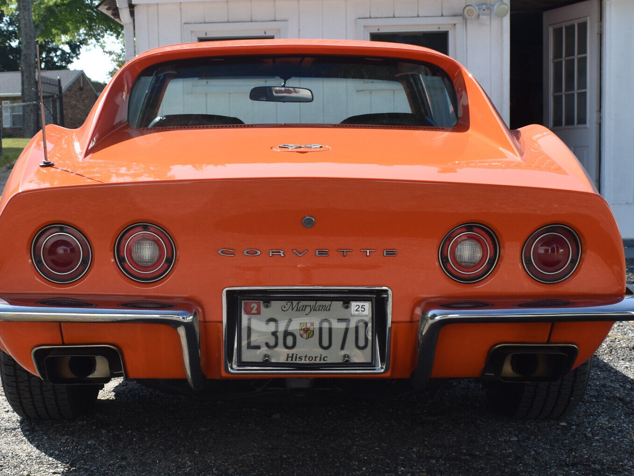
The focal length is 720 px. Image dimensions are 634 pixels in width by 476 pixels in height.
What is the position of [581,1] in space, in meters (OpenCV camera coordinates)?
(2.96, -2.65, 8.04)

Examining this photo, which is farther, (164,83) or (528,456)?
(164,83)

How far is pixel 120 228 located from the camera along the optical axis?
2.03 m

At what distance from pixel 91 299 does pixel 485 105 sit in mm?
1631

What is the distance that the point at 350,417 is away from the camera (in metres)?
2.81

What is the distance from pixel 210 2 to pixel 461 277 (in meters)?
6.55

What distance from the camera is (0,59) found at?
4516 centimetres

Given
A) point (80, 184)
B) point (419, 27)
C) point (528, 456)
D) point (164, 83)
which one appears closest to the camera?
point (80, 184)

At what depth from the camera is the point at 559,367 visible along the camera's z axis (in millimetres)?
2210

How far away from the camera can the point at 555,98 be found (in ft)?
28.5

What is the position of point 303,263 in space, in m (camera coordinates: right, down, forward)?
(-0.04, 0.07, 2.03)

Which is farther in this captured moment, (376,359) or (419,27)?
(419,27)

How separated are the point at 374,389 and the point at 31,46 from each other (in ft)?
78.1

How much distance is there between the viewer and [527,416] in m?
2.72

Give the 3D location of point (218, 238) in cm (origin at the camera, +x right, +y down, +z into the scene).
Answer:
(-28, 0, 203)

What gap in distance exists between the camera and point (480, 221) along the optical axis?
6.75 ft

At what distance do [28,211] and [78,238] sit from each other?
0.16m

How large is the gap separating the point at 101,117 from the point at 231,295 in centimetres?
100

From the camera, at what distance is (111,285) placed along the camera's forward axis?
2.05m

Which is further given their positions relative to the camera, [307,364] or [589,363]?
[589,363]

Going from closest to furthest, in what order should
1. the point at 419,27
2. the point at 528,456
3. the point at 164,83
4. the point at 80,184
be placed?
the point at 80,184
the point at 528,456
the point at 164,83
the point at 419,27

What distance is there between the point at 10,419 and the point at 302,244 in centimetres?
154

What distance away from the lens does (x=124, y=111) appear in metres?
2.79
